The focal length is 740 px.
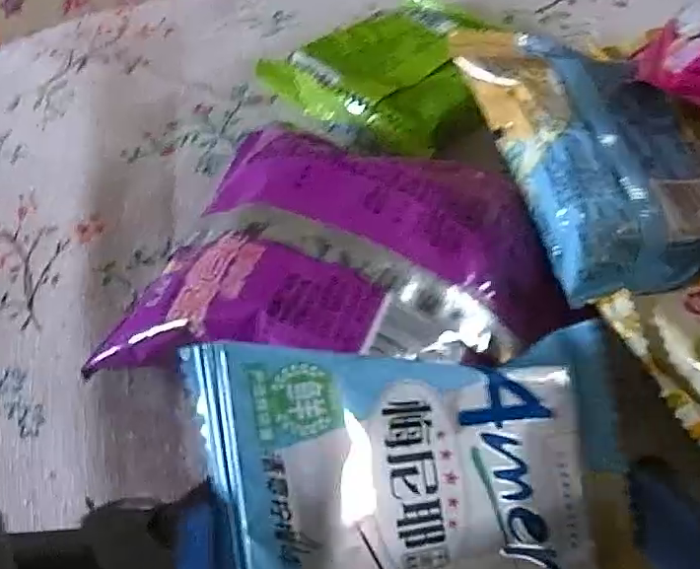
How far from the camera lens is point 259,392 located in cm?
11.6

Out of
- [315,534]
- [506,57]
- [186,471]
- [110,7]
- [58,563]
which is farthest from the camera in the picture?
[110,7]

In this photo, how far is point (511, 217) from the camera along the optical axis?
0.173 meters

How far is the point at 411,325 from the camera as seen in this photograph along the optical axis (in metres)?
0.147

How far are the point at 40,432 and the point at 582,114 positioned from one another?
15.9 centimetres

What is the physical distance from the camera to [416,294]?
0.151 metres

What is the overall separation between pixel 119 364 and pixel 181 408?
19 millimetres

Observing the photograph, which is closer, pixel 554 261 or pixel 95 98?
pixel 554 261

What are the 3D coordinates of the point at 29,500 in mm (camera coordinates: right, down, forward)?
(-80, 52, 162)

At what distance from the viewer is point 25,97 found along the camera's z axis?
26.5 cm

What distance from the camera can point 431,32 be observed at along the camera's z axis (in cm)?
24.4

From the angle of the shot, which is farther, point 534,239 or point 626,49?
point 626,49

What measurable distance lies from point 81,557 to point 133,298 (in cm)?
11.5

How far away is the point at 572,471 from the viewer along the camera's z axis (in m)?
0.123

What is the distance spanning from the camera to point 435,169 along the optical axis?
18.0cm

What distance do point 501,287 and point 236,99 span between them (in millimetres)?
134

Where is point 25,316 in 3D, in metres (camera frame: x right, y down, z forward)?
(-0.094, 0.009, 0.196)

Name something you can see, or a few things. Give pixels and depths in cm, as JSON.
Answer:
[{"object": "green packet", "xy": [382, 86], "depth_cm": 22.1}, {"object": "light blue packet", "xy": [401, 490], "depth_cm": 11.5}]
